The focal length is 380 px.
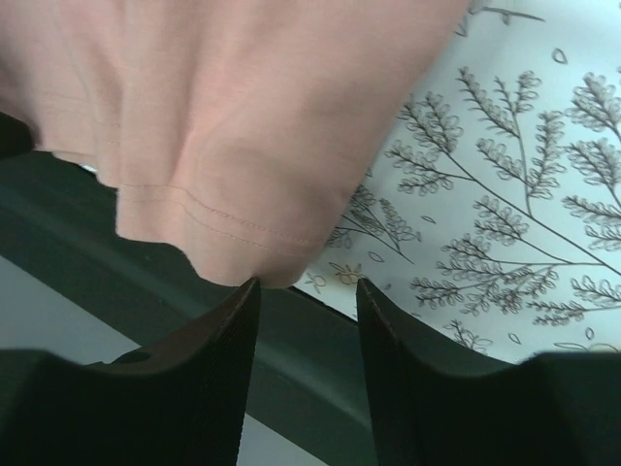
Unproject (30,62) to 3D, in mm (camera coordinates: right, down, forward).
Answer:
(-125, -78, 169)

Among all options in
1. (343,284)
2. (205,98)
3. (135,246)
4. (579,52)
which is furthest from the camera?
(135,246)

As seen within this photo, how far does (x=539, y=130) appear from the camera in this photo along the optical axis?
110mm

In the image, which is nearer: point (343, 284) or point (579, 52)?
point (579, 52)

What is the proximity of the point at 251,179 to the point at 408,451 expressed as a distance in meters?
0.093

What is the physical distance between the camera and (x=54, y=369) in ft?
0.116

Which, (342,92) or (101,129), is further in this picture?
(101,129)

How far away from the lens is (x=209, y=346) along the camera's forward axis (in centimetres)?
8.2

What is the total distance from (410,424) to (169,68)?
12.7 centimetres

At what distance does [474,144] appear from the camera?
11.9 cm

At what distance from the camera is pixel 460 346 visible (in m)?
0.083

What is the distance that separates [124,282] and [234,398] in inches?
6.59

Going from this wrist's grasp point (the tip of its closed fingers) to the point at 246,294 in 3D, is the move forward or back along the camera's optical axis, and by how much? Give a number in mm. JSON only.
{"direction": "back", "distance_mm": 27}

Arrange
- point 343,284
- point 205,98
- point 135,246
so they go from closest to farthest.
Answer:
point 205,98 < point 343,284 < point 135,246

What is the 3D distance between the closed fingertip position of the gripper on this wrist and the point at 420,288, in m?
0.045

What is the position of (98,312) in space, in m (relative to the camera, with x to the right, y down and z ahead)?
(-0.149, 0.052, 0.265)

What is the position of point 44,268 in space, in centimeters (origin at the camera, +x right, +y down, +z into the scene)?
(-19.0, 2.2, 26.9)

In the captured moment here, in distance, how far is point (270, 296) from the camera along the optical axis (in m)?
0.189

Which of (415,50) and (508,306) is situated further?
(508,306)

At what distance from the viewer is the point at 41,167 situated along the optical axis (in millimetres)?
215

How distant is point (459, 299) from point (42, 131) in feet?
0.666

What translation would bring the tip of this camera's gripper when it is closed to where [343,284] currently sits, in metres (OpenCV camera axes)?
(0.016, 0.002, 0.018)

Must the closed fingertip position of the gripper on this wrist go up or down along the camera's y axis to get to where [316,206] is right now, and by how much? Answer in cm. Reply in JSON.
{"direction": "up", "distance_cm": 3.0}

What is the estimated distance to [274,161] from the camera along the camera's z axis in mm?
126

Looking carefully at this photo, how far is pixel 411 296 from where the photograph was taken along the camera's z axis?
15.5 cm

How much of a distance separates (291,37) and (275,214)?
5.6 centimetres
